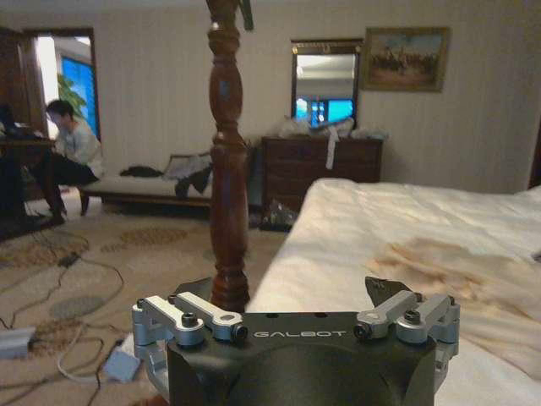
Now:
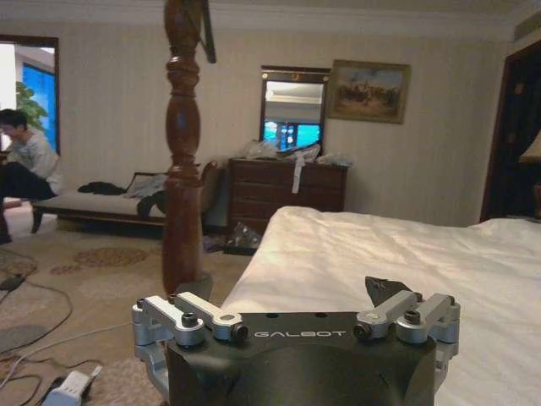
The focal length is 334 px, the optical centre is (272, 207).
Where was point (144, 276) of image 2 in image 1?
[186, 252]
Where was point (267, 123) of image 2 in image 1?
[298, 101]
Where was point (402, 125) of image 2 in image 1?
[441, 93]
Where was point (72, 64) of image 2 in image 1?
[107, 52]
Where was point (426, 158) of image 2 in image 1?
[468, 127]
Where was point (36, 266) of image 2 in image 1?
[88, 245]
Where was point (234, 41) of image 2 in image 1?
[262, 16]
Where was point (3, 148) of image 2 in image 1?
[51, 136]
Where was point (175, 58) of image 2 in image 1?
[216, 25]
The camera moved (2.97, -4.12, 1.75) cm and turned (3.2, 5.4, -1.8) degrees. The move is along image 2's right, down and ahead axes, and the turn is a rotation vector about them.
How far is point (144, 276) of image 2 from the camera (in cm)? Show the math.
Same point in image 1: (186, 252)
Lens distortion: small
Corrected for the turn = (186, 252) rotated by (-3.2, -5.4, 1.8) degrees = (149, 269)
Parallax in y = 269 - 276 = -7 px, too small to triangulate
Depth by eye ~ 242.7 cm
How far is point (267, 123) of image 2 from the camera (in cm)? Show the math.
Same point in image 1: (298, 101)
Lens distortion: small
Corrected for the turn = (298, 101) rotated by (-3.2, -5.4, 1.8) degrees = (269, 122)
Parallax in x = 269 - 267 = 2 px, too small to triangulate
Depth by eye ~ 372.5 cm
